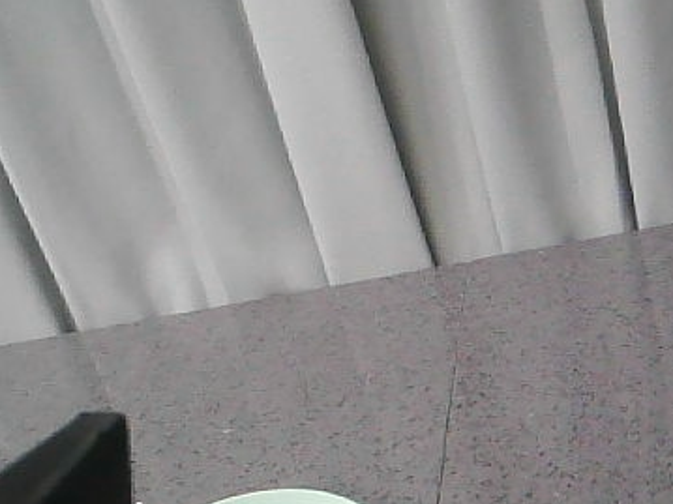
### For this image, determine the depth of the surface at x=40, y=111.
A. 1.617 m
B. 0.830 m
B. 0.830 m

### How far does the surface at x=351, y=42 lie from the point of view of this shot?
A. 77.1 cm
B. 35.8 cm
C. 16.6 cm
A. 77.1 cm

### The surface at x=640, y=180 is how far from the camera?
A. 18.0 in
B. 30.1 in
B. 30.1 in

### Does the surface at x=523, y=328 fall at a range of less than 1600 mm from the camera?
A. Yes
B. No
A. Yes

